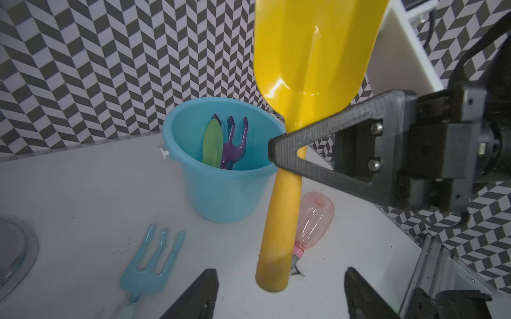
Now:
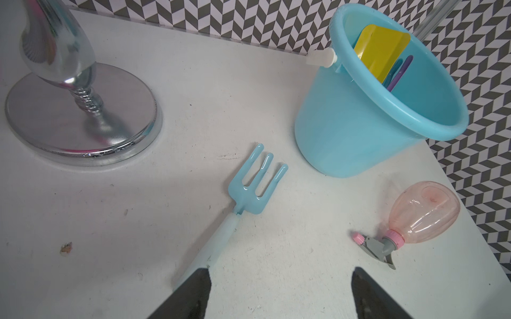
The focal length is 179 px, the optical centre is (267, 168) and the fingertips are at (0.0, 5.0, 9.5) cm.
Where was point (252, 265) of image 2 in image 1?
out of view
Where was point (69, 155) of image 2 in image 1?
out of view
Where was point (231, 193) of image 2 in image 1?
[125, 285]
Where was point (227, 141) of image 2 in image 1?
[119, 236]
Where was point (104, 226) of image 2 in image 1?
out of view
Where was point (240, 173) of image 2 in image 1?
[134, 261]
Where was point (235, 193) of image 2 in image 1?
[131, 283]
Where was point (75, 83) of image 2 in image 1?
out of view
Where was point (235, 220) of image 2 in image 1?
[130, 311]
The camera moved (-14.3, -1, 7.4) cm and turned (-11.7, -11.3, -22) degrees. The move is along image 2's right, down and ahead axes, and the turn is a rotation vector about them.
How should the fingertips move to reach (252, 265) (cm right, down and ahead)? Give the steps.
Match in image 1: out of view, so can't triangulate
Depth ≈ 24.1 cm
Right of the camera ≈ -2.0 cm
Down from the camera ≈ 12.3 cm
From the fingertips = (right, down, depth) − fingertips = (-2.0, 12.3, 24.1) − (0.0, 5.0, 9.5) = (-2.0, 7.3, 14.6) cm
Is that point where the fingertips would close? no
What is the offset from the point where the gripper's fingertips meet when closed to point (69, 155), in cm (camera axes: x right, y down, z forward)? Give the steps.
Match in image 1: out of view, so can't triangulate
Depth ≈ 20.7 cm
Right of the camera = (x − centre x) × depth / focal length = (69 − 267) × 20.7 / 179 = -22.9 cm
Down from the camera = (y − centre y) × depth / focal length = (155 − 168) × 20.7 / 179 = -1.5 cm
From the fingertips = (right, down, depth) − fingertips = (-22.9, -1.5, 20.7) − (0.0, 5.0, 9.5) = (-22.9, -6.5, 11.2) cm
Is that point where the fingertips would close? no
